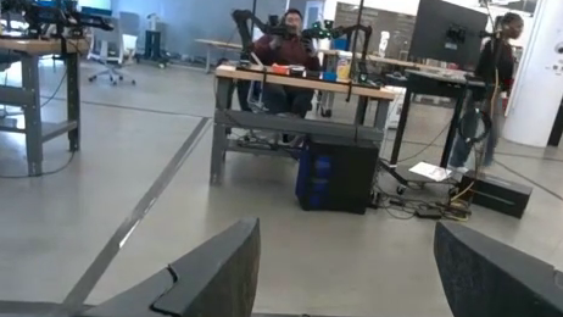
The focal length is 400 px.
The range from the camera to the spot at pixel (394, 300) is 5 feet.
Of the spot at pixel (273, 174) and the spot at pixel (311, 11), the camera is farther from the spot at pixel (311, 11).
Of the spot at pixel (155, 301) and the spot at pixel (55, 146), the one sitting further away is the spot at pixel (55, 146).
The spot at pixel (472, 299) lies at a distance from the spot at pixel (55, 146) of about 10 feet.
The Euclidean distance from the spot at pixel (273, 174) to the spot at pixel (311, 11) measures 7 feet.
Measured point to point, the spot at pixel (155, 301) and the spot at pixel (394, 300) are 6 feet apart.
